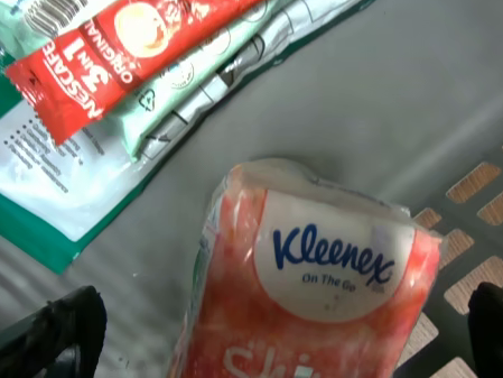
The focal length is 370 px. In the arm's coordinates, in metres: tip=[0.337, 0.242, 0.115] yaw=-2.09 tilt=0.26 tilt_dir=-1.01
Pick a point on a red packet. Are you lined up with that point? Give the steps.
Red packet: pixel (74, 79)
Where the gripper would land: (262, 201)
Offset right in the image ≈ -0.068 m
Offset up in the image ≈ 0.059 m
Image right, in the arm's axes = (cos(yaw), sin(yaw)) = (cos(-2.09), sin(-2.09)) = (-0.496, -0.868)
Image up, in the arm's axes = (-sin(yaw), cos(yaw)) = (0.868, -0.496)
Move = offset right × image right + offset up × image up = -0.068 × (-0.496, -0.868) + 0.059 × (0.868, -0.496) = (0.085, 0.030) m
Goal = tip + move = (0.337, 0.242) + (0.085, 0.030) = (0.422, 0.272) m
Distance to move = √(0.085² + 0.030²) = 0.090 m
Lined up (within 0.02 m)? 0.090 ≥ 0.02, so no
